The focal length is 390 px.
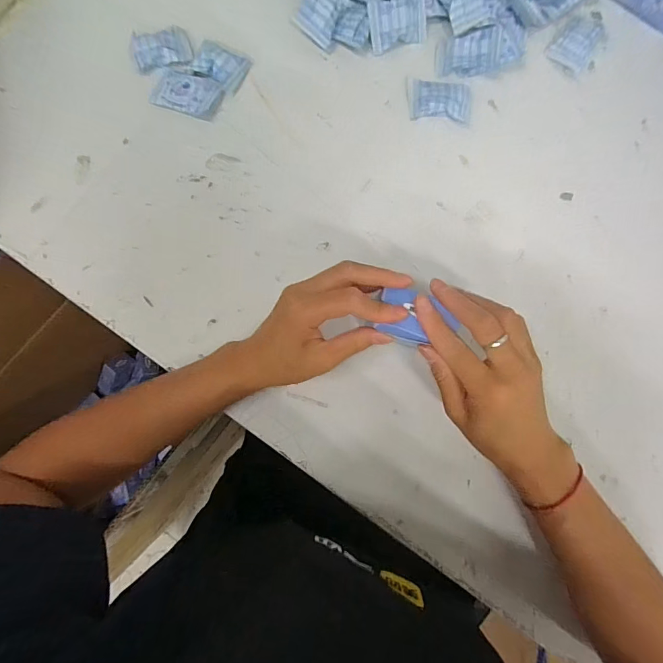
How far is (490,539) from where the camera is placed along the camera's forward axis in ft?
1.182

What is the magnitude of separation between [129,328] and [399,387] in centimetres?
25.8

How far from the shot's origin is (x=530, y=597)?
35.1 cm

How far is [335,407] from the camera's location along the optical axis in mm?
370

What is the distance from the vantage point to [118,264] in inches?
14.82

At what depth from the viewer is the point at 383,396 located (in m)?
0.372

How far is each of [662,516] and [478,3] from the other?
1.771ft

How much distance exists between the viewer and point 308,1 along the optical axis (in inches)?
15.27

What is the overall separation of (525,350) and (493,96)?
29.5 cm

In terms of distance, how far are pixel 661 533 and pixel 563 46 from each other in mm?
498

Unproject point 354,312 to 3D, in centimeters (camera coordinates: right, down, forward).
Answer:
(1.6, -1.3, 27.0)

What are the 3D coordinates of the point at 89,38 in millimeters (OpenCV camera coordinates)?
(-249, -302, 405)

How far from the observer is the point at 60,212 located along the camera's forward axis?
384 millimetres

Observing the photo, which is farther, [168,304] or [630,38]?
[630,38]

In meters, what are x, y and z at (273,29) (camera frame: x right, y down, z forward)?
(-0.061, -0.320, 0.419)

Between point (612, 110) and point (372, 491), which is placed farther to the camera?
point (612, 110)

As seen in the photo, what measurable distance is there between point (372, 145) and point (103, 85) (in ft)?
0.905

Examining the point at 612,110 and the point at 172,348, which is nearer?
the point at 172,348

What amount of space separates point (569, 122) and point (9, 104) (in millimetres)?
569

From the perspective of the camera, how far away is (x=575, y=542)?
11.95 inches

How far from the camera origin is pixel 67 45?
405 mm
